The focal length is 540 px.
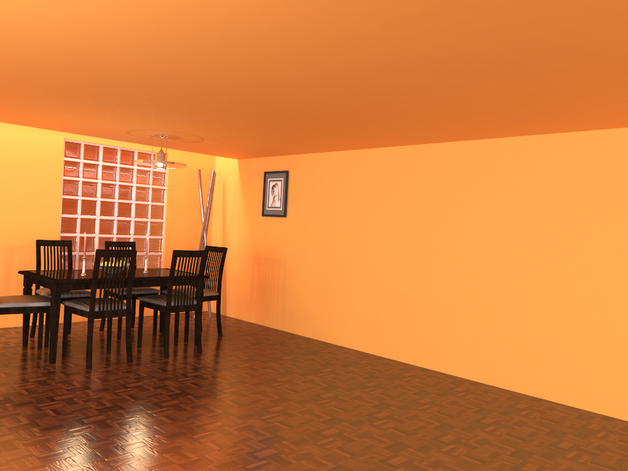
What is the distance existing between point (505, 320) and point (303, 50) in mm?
2448

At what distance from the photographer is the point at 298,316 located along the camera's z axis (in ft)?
16.9

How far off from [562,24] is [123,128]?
134 inches

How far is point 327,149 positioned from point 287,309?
1.59m

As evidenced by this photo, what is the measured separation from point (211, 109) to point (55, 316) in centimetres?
177

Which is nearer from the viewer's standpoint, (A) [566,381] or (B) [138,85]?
(B) [138,85]

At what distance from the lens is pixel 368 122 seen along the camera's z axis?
347cm

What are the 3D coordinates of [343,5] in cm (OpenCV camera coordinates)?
(9, -71, 168)

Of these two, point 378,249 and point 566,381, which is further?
point 378,249

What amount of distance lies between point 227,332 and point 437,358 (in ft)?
6.60

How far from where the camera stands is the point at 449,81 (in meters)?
2.45

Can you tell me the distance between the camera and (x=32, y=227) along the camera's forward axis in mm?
4871

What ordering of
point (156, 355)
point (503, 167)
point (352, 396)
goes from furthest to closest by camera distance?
point (156, 355), point (503, 167), point (352, 396)

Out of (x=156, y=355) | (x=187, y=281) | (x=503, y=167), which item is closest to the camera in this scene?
(x=503, y=167)

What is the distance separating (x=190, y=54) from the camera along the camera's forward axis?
7.39 ft

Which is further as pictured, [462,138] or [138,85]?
[462,138]

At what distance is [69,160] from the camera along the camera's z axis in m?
5.08

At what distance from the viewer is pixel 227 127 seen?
3.94 m

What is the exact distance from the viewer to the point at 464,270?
393 cm

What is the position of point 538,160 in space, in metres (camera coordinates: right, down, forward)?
(1.48, -0.49, 3.57)

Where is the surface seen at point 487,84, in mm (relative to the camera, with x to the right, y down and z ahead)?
(786, -683, 2467)

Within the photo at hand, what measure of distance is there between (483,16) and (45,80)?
2246 mm

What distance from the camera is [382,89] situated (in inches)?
104
